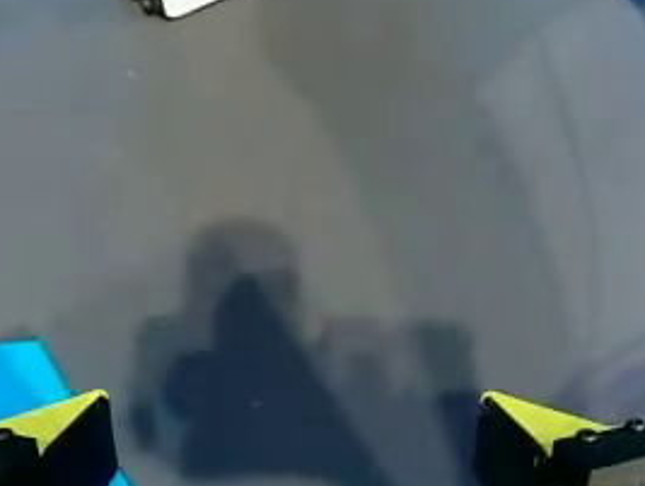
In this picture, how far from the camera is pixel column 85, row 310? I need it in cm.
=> roughly 30.3 centimeters
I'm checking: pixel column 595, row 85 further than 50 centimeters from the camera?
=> no
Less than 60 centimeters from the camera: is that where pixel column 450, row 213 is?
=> yes
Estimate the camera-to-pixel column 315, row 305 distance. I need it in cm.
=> roughly 32.0 centimeters
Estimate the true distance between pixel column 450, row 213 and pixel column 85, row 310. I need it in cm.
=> roughly 24.9 centimeters
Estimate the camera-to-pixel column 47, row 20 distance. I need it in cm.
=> roughly 32.2 centimeters
